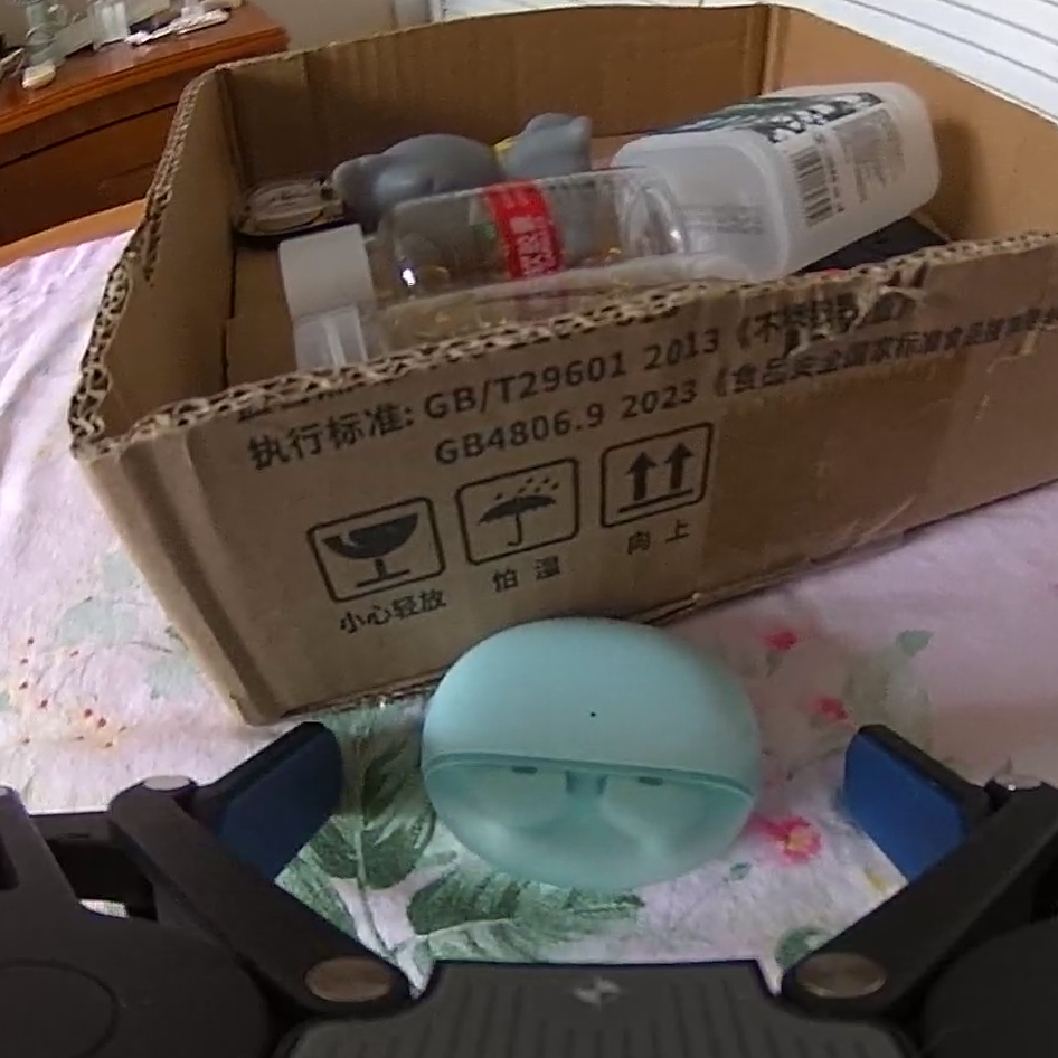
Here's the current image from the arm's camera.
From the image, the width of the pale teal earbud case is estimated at 5.5 cm.
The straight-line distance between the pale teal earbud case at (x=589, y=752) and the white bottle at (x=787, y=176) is 14.5 cm.
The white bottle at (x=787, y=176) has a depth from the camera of 18.9 cm.
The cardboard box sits 13.9 cm from the camera.
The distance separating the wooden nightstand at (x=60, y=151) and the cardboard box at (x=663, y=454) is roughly 103.4 cm.
